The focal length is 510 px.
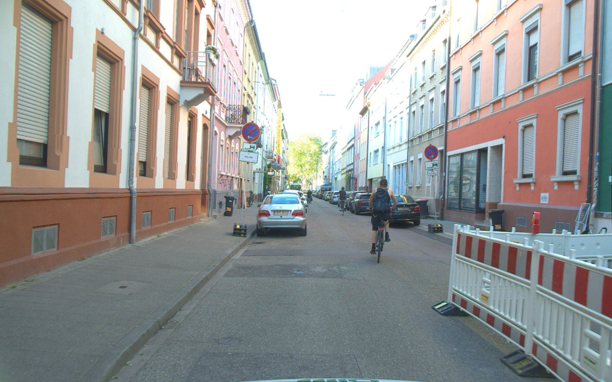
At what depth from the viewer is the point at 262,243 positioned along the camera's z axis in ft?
49.7

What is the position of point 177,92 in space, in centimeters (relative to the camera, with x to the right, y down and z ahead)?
(-408, -278, 1569)

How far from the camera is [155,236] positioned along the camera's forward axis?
13.5 meters

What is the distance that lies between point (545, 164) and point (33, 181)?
15.2 metres

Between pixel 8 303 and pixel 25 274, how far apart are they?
4.52 ft

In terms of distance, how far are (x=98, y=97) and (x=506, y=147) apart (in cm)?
1565

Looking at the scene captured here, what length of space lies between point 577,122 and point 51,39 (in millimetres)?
14086

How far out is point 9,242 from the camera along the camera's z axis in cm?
666

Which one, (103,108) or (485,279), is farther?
(103,108)

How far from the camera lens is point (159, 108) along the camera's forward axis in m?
13.8

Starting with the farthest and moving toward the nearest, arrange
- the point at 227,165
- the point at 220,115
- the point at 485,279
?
the point at 227,165, the point at 220,115, the point at 485,279

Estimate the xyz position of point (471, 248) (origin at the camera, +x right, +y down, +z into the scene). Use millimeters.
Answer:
(1979, 715, 6339)

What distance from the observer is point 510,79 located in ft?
66.1

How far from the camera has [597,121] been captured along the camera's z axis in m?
14.1

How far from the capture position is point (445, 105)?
29875 mm

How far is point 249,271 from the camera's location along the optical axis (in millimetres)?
9658

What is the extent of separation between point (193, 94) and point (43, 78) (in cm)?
845

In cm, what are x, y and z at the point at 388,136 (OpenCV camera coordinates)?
(711, -448, 4721)

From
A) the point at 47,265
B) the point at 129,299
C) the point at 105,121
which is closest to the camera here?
the point at 129,299

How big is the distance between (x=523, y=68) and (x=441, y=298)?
46.3ft

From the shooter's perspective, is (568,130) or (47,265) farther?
(568,130)

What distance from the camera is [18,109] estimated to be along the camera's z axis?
6.88 meters

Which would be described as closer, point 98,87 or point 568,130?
point 98,87
